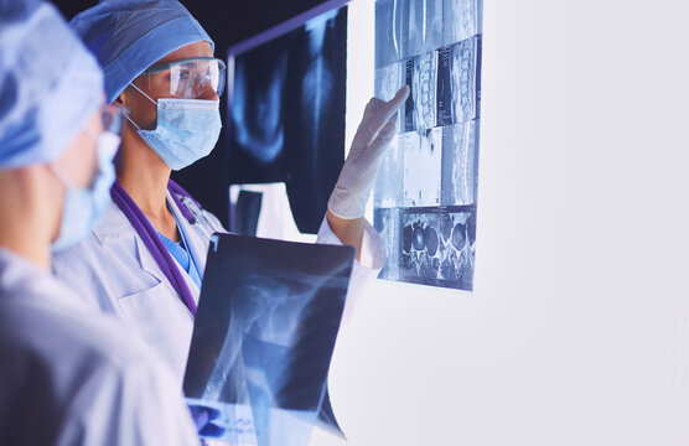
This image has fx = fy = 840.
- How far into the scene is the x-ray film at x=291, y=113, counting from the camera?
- It's 1576 mm away.
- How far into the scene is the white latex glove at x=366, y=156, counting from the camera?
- It's 1177 mm away.
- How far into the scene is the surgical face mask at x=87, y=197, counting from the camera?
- It's 835 mm away.
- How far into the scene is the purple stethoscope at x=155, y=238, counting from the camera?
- It's 1205 mm away.
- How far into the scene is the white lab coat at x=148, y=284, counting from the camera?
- It's 1150 mm away.
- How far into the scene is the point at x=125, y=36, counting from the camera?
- It's 1234 mm away.
